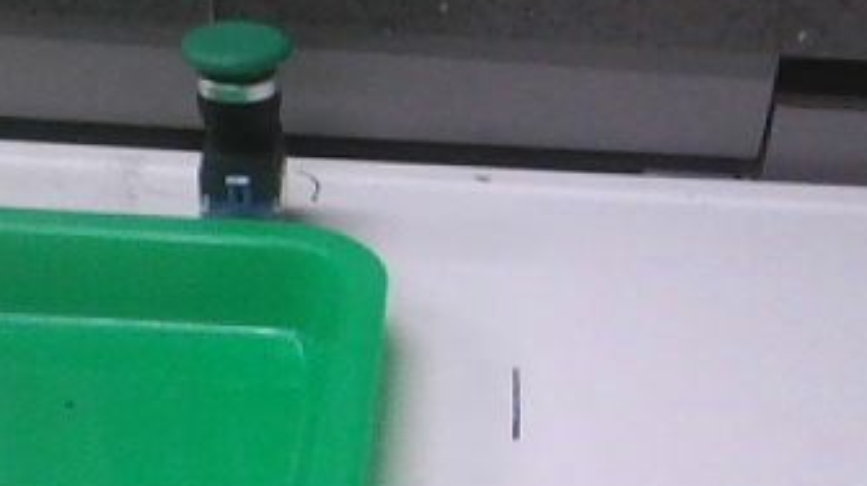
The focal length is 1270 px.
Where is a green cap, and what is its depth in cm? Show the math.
Location: (226, 50)
Endpoints: (182, 51), (291, 51)
Span in pixels = 291 - 182 = 109 px
Physical span: about 3.6 cm
Depth = focal length * physical span / span in pixels = 1270 * 3.6 / 109 = 41.9 cm
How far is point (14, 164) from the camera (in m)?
0.523
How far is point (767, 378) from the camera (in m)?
0.416
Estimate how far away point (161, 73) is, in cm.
52.6
